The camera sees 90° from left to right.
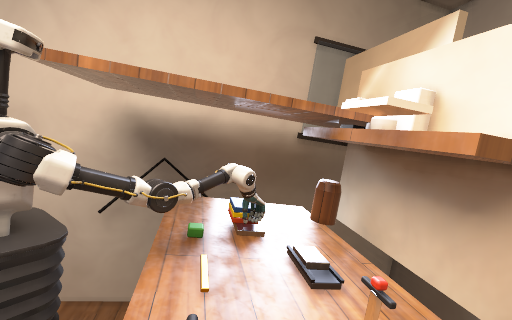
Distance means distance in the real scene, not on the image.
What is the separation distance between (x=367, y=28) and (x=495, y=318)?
2.138 metres

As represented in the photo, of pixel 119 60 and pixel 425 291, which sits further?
pixel 425 291

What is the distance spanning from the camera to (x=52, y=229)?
2.421 ft

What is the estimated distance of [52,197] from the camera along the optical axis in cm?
184.1

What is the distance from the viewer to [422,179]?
1.029 m

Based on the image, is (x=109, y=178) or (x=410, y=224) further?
(x=410, y=224)

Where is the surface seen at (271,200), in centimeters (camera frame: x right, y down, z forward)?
(13.3, 34.7, 220.2)

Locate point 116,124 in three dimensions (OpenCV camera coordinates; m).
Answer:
(-1.011, -0.257, 1.864)

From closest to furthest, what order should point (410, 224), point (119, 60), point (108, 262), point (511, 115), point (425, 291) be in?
point (511, 115) < point (410, 224) < point (119, 60) < point (108, 262) < point (425, 291)

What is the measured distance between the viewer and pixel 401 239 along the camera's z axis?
3.574ft

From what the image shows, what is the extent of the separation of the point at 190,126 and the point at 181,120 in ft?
0.260

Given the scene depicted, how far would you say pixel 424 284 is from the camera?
7.224 ft

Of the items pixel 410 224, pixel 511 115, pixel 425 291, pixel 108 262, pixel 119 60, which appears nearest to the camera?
pixel 511 115

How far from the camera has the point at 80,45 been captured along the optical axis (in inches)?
68.85

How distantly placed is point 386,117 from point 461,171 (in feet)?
1.162

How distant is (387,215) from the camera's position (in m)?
1.183

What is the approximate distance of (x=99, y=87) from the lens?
1.808m

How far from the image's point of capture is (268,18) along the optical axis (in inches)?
78.25

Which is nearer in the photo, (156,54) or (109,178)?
(109,178)

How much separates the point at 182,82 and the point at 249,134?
1.133m

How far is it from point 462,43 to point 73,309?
2.764 m

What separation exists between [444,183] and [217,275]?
2.818 feet

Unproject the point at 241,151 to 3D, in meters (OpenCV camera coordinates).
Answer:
(-0.118, -0.069, 2.087)
